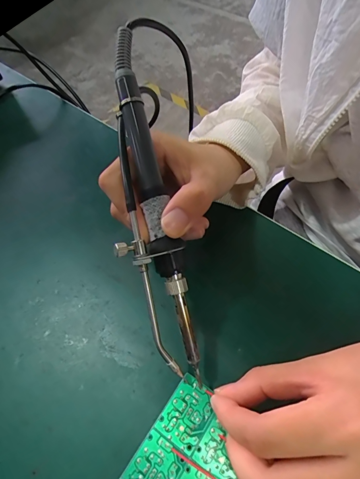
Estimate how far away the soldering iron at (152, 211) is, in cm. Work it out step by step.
Opposite edges: (155, 20), (164, 360)
Physical size across the line of sight ≈ 19.9 cm
Size in the image = √((164 − 155)² + (360 − 20)²) = 340 px
Focal length ≈ 310 px
Depth = focal length × physical size / size in the image = 310 × 19.9 / 340 = 18.1 cm
